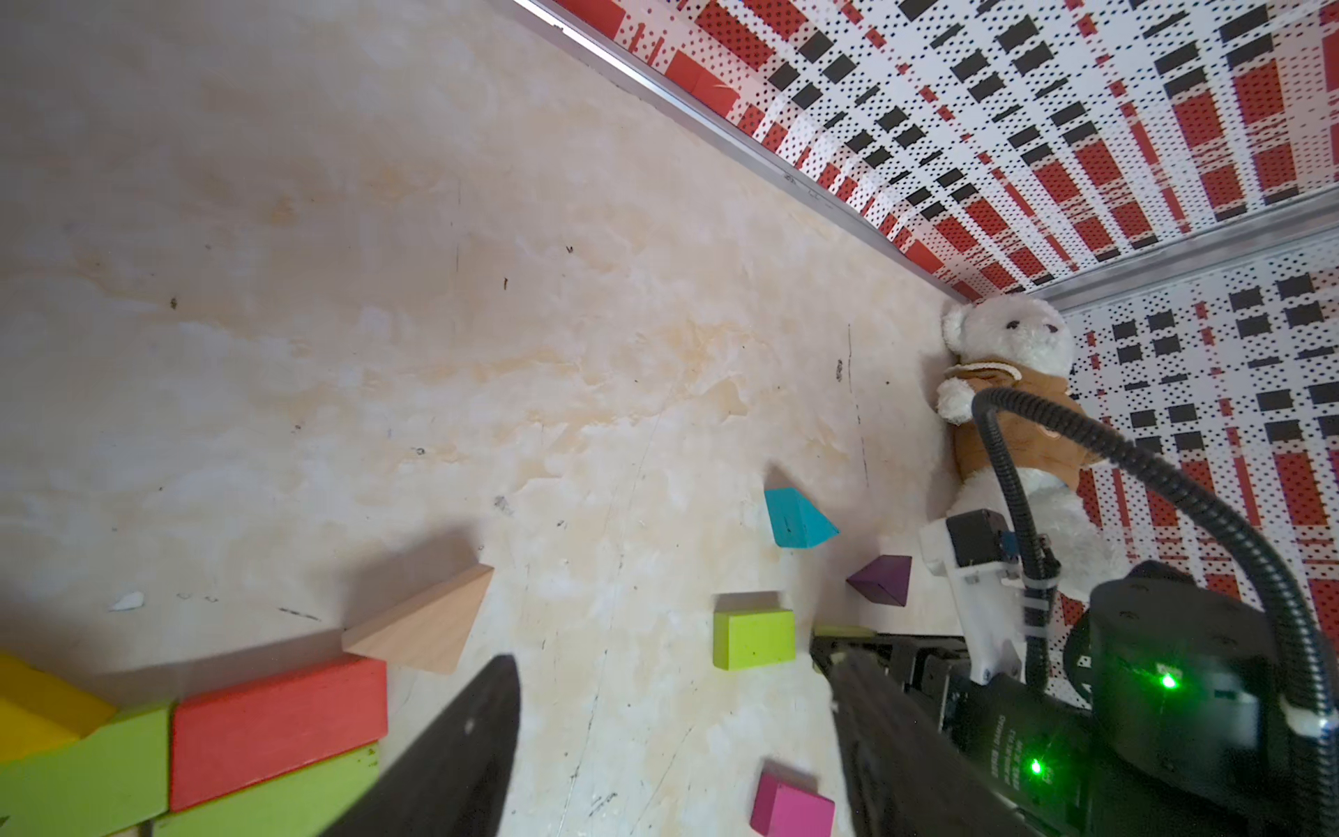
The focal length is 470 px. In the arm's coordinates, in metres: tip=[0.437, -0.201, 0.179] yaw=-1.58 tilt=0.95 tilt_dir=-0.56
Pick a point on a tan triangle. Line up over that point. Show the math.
Tan triangle: pixel (427, 626)
Where the gripper would land: (469, 616)
Error right in the picture ≈ -0.023 m
Error up in the picture ≈ 0.000 m
Picture right, in the arm's axes = (cos(yaw), sin(yaw)) = (cos(-1.58), sin(-1.58)) = (-0.009, -1.000)
Picture up, in the arm's axes = (-sin(yaw), cos(yaw)) = (1.000, -0.009)
Move = error right × picture right + error up × picture up = -0.023 × (-0.009, -1.000) + 0.000 × (1.000, -0.009) = (0.000, 0.023) m
Goal = tip + move = (0.437, -0.201) + (0.000, 0.023) = (0.437, -0.178) m
Length of the move = √(0.000² + 0.023²) = 0.023 m
Already lined up (within 0.02 m)? 0.023 ≥ 0.02, so no
